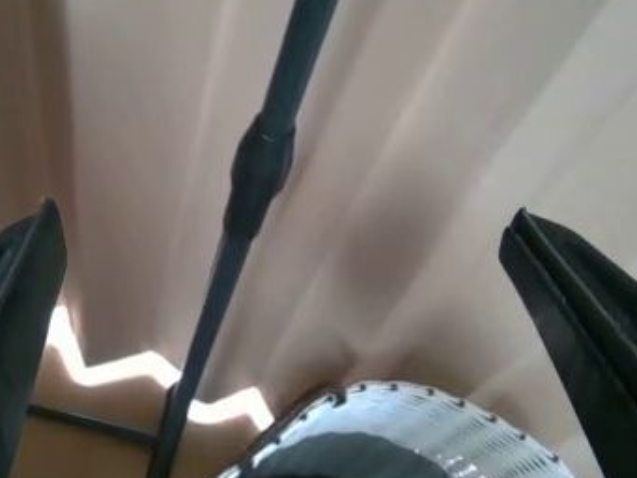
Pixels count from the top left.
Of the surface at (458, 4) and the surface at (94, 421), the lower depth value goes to the surface at (458, 4).
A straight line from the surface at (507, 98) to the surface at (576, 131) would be 8.0 cm long.
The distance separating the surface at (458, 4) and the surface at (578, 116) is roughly 16.7 cm.
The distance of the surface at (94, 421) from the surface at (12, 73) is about 62.9 cm.
